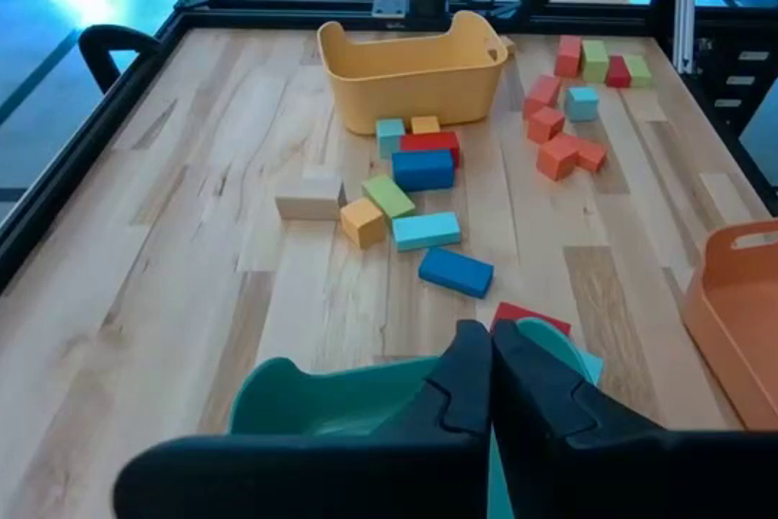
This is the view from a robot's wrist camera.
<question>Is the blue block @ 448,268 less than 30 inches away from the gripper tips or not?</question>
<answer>yes</answer>
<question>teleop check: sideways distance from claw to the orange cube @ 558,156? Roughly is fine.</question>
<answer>right: 4 inches</answer>
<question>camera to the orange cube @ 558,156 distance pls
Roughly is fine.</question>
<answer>around 19 inches</answer>
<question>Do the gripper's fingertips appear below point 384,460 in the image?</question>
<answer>no</answer>
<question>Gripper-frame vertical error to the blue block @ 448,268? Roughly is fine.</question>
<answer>down: 3 inches</answer>
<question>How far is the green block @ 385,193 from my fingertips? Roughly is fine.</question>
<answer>around 15 inches</answer>
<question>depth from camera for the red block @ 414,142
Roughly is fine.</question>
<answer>around 19 inches</answer>
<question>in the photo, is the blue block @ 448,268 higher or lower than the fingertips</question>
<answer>higher</answer>
